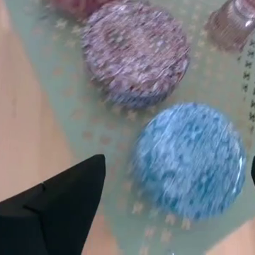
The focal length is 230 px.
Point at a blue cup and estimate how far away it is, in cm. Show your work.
Position in the image: (190, 159)
Opposite edges: (137, 139), (244, 181)
Size in the image = √((244 - 137)² + (181 - 139)²) = 115 px
Actual size ≈ 6.1 cm
Depth = focal length · actual size / size in the image = 230 · 6.1 / 115 = 12.2 cm
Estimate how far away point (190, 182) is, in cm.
11.3
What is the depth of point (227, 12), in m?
0.17
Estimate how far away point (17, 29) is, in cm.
14.9
